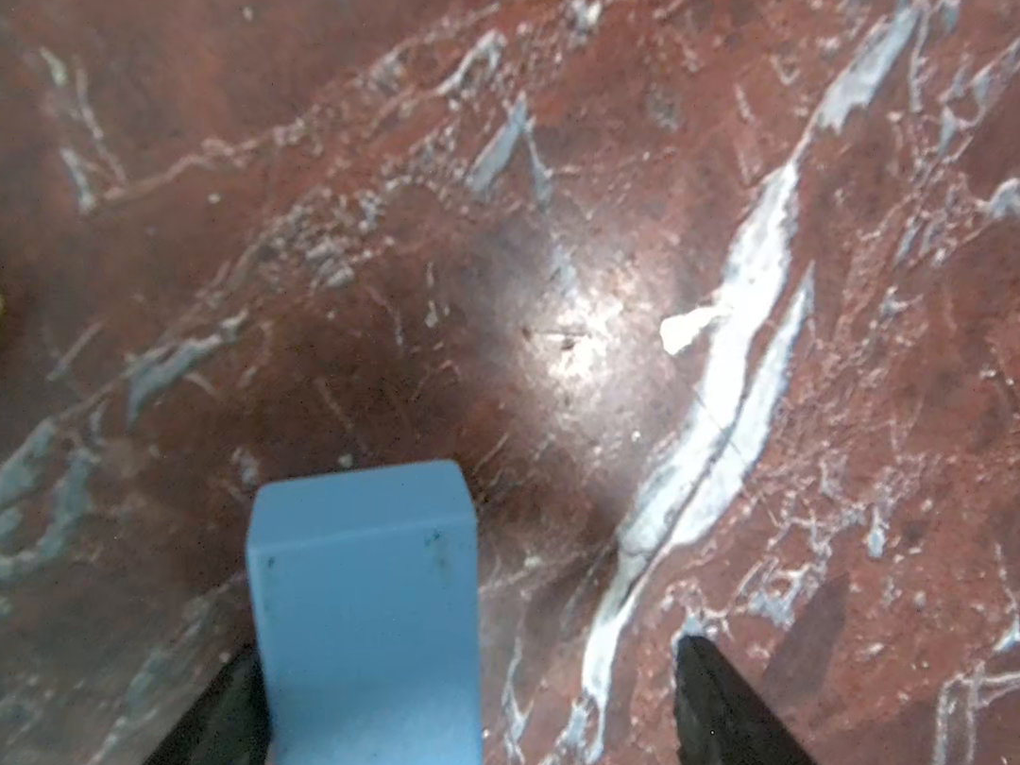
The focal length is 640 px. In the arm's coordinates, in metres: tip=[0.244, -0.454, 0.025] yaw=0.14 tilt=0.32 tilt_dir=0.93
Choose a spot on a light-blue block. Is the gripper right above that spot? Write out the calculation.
Light-blue block: at (359, 540)
Spot straight below the gripper: (475, 664)
Offset right in the image ≈ -0.016 m
Offset up in the image ≈ 0.024 m
Image right, in the arm's axes = (cos(yaw), sin(yaw)) = (cos(0.14), sin(0.14)) = (0.990, 0.140)
Image up, in the arm's axes = (-sin(yaw), cos(yaw)) = (-0.140, 0.990)
Move = offset right · image right + offset up · image up = -0.016 · (0.990, 0.140) + 0.024 · (-0.140, 0.990) = (-0.019, 0.022) m
Goal = tip + move = (0.244, -0.454) + (-0.019, 0.022) = (0.225, -0.432) m
Distance to move = √((-0.019)² + 0.022²) = 0.029 m
Lined up (within 0.02 m)? 0.029 ≥ 0.02, so no
